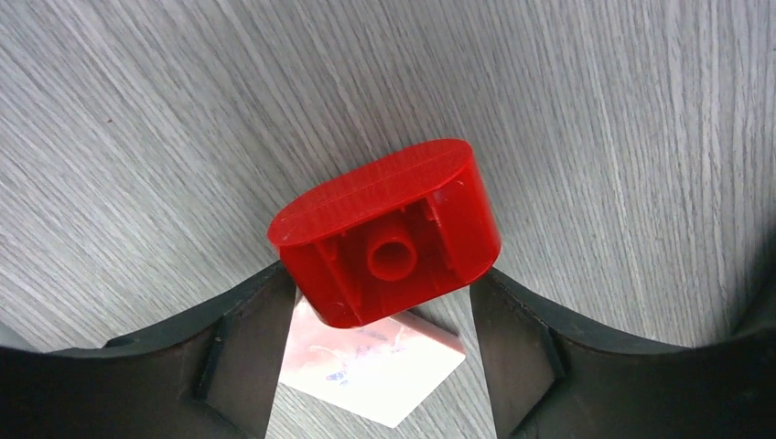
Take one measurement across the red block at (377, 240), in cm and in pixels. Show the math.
Physical span: about 5.7 cm
Opposite edges: (291, 276), (486, 196)
Apparent span = sqrt((486 - 291)^2 + (276 - 196)^2) = 211 px
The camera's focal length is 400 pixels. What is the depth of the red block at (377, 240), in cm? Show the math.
Depth = focal length * physical span / apparent span = 400 * 5.7 / 211 = 10.8 cm
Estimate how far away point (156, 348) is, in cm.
6.6
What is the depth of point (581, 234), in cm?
15.6
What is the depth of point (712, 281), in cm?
17.3
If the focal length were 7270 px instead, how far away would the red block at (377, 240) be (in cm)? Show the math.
Depth = focal length * physical span / apparent span = 7270 * 5.7 / 211 = 196.4 cm
